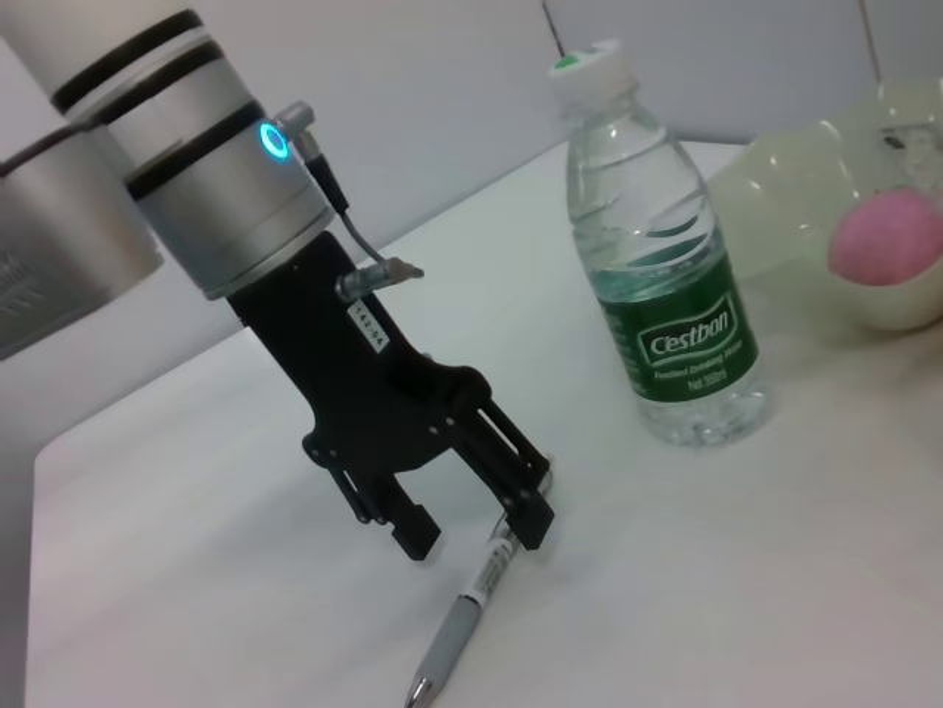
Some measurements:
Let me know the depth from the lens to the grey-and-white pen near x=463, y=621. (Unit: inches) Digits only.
14.1

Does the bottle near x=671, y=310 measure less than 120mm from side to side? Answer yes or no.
yes

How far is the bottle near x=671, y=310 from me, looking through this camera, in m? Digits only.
0.364

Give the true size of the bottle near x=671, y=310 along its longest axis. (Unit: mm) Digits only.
176

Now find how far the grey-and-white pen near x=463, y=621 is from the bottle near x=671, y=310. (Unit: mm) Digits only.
151

